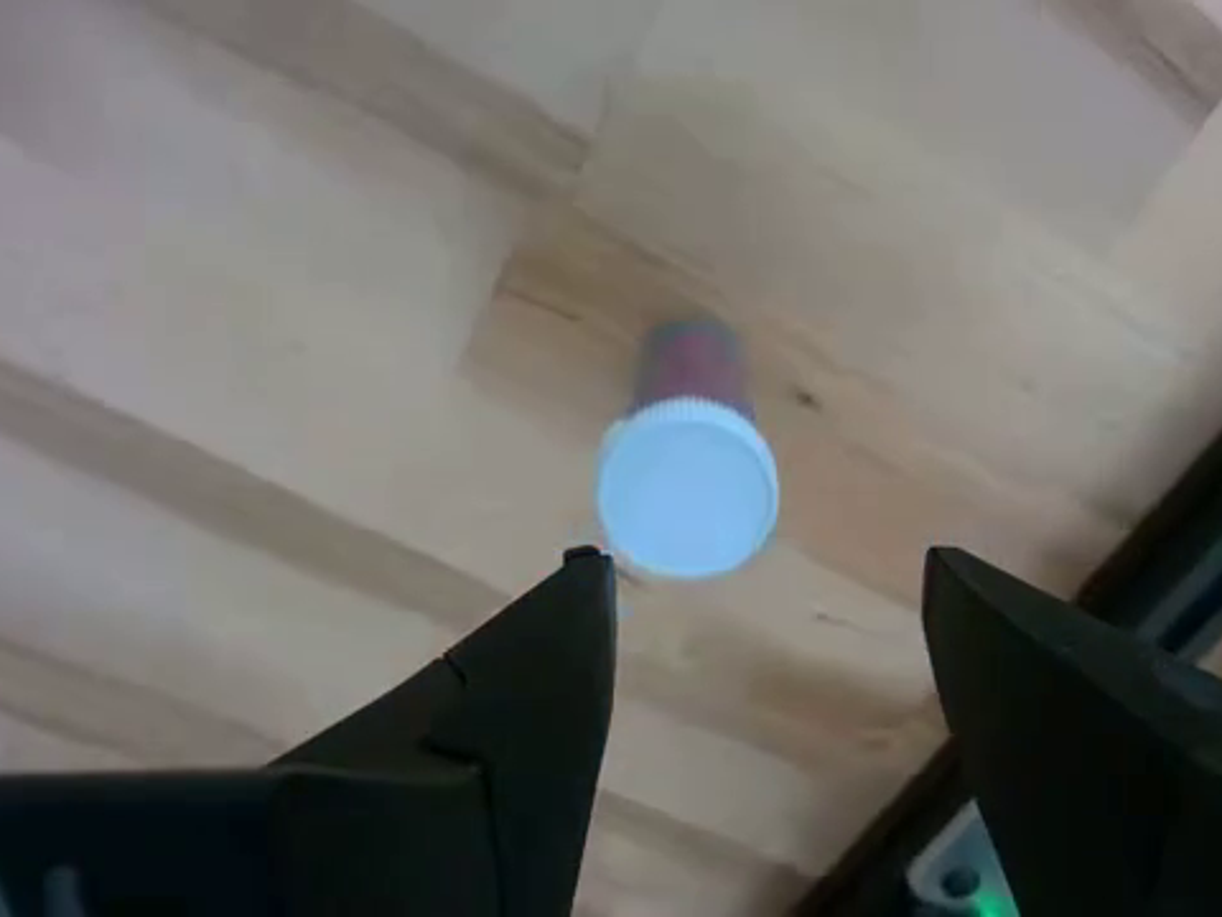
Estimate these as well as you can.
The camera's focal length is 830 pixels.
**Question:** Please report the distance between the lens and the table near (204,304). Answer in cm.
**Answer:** 17.3

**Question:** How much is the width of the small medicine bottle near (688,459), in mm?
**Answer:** 25

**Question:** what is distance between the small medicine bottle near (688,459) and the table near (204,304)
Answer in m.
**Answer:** 0.119

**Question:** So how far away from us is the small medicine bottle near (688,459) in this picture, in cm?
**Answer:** 12.2

